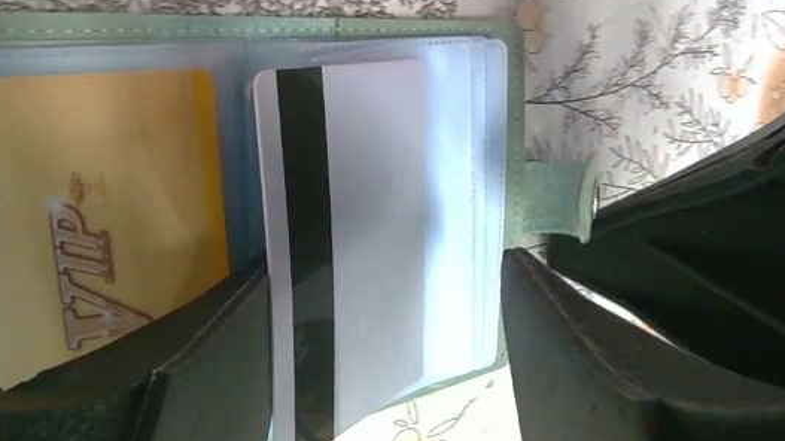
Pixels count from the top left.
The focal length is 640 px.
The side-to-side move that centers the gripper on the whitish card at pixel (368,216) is seven millimetres to the left.
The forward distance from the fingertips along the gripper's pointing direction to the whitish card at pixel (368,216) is eight millimetres.
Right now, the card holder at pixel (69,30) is eighty-three millimetres from the gripper tips.
